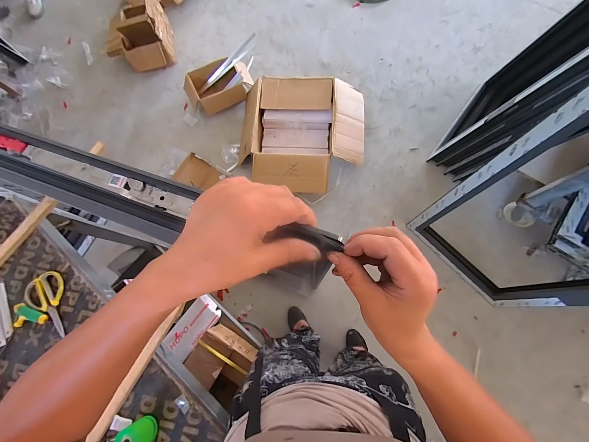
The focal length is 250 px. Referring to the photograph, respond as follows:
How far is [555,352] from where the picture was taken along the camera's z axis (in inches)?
48.00

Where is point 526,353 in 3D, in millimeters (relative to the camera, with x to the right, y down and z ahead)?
(1131, 643, 1228)

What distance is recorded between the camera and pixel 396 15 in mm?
2003

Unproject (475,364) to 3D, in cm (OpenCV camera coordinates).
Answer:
(88.9, 70.7, 123.9)

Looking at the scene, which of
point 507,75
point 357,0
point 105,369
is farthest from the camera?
point 357,0

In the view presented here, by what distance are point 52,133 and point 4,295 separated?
1.702 m

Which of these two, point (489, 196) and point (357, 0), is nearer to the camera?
point (489, 196)

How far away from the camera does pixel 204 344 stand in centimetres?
109.5

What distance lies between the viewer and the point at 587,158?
123.4 centimetres

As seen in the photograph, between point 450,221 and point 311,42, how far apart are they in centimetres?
166.6

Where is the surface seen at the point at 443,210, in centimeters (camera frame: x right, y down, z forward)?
(67.8, -4.6, 115.0)

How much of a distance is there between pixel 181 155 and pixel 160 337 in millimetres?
1359

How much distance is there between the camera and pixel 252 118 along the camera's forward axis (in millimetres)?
1532

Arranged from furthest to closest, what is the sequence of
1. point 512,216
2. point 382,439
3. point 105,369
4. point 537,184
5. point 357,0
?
point 357,0 > point 512,216 > point 537,184 > point 382,439 > point 105,369

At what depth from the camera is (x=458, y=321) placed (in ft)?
4.434

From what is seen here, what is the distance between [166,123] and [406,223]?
5.695 ft

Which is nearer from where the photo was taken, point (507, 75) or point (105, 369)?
point (105, 369)

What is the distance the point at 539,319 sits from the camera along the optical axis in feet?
4.056

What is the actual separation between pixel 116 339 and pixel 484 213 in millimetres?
1622

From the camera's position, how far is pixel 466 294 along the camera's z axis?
4.441 feet

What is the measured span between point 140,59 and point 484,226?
248.9 centimetres

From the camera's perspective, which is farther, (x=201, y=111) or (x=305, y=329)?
(x=201, y=111)

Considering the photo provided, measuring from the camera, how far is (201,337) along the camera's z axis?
111.3 centimetres
